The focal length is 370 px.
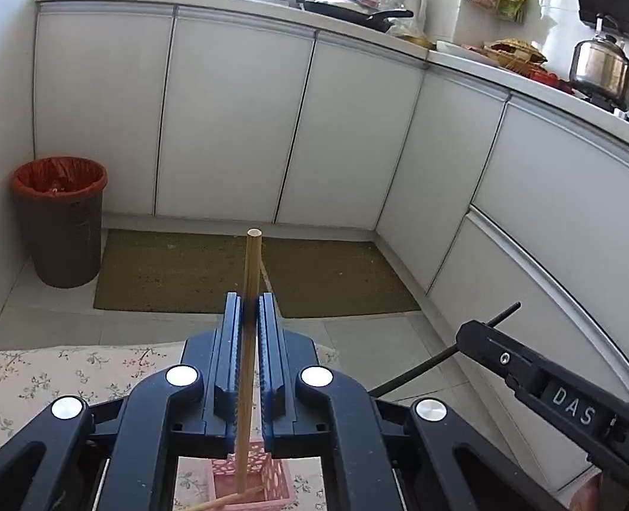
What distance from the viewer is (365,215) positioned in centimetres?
137.2

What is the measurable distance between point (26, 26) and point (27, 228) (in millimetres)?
543

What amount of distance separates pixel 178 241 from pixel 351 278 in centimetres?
59.8

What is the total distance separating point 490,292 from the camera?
89.0cm

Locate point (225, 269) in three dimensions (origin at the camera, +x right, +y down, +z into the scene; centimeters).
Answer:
(-27.4, 4.6, 111.9)

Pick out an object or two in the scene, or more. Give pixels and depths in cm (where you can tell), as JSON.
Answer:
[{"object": "brown bin", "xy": [59, 222], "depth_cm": 71.5}, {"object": "pink basket", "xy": [249, 493]}, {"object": "crowded counter", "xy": [252, 5], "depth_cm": 80.5}, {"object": "flowered cloth", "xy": [25, 392], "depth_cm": 34.9}, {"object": "light wooden chopstick", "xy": [250, 332]}]

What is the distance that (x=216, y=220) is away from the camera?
1206 mm

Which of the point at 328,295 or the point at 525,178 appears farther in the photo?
the point at 328,295

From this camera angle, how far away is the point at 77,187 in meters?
0.855

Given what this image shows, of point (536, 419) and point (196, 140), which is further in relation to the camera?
point (196, 140)

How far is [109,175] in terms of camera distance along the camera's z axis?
968 mm

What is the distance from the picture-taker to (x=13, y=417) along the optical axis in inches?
12.38

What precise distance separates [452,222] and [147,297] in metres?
0.891

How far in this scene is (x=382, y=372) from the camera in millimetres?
947

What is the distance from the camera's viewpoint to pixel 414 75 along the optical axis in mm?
1088

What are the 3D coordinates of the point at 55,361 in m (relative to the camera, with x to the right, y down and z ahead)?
(-0.351, 0.161, 0.403)

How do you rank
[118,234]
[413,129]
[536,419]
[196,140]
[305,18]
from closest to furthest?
[536,419]
[305,18]
[196,140]
[118,234]
[413,129]

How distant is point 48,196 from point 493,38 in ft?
5.874
